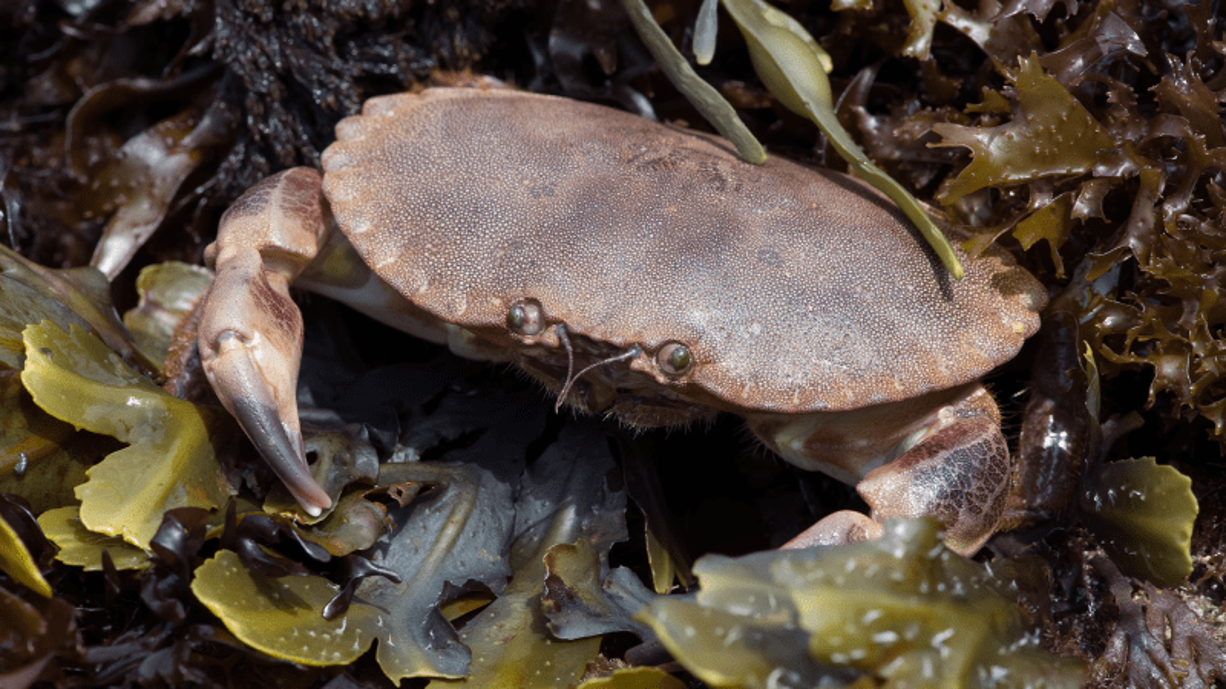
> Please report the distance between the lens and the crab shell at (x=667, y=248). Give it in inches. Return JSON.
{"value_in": 8.2}
